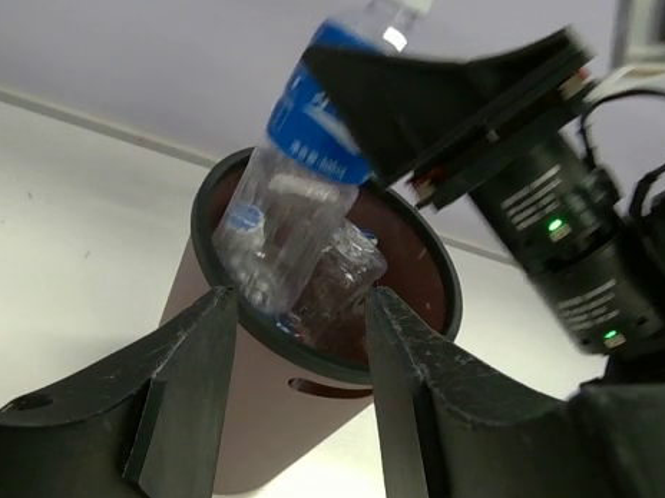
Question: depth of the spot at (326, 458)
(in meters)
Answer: 0.548 m from the camera.

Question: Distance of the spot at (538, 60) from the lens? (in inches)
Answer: 9.1 in or so.

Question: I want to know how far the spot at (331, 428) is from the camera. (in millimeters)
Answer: 388 mm, roughly.

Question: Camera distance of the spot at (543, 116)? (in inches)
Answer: 9.5 in or so.

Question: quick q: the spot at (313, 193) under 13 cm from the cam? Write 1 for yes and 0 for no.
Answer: 0

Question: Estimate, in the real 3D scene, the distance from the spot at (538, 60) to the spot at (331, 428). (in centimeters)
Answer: Just about 26.9 cm.

